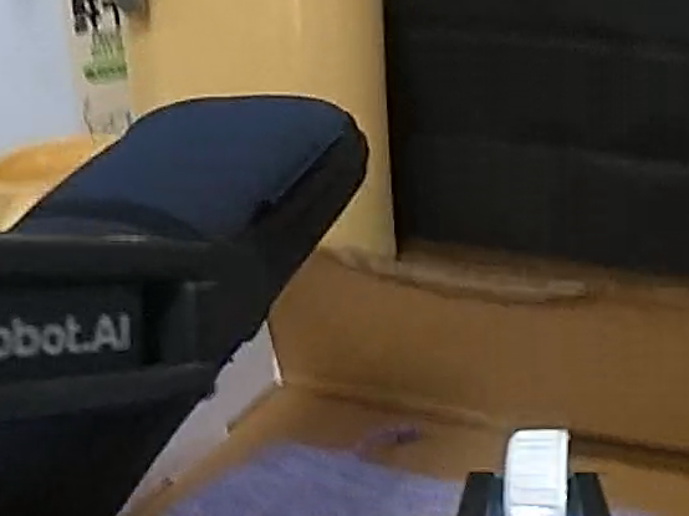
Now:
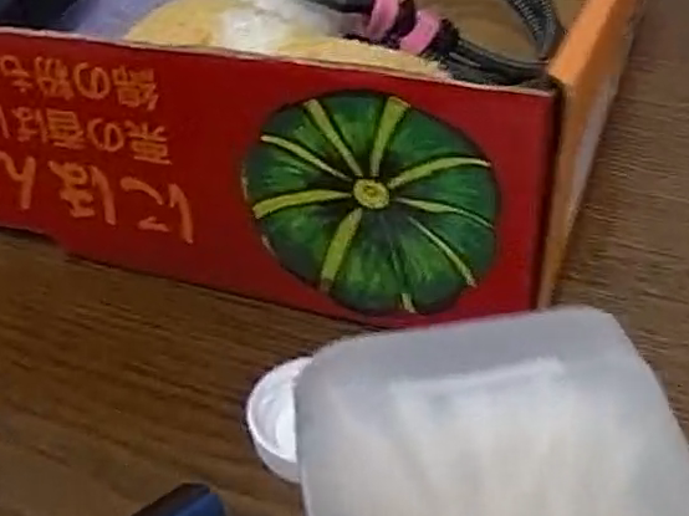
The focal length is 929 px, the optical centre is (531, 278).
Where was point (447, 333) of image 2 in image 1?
out of view
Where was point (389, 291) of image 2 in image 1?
out of view
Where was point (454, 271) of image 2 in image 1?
out of view
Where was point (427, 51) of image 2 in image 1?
out of view
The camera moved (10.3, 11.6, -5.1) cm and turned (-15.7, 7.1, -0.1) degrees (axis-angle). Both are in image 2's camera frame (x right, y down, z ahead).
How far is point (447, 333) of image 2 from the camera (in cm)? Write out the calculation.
Match in image 1: out of view, so can't triangulate
Depth ≈ 14.2 cm
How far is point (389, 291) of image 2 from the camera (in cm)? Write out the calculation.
Match in image 1: out of view, so can't triangulate
Depth ≈ 21.1 cm
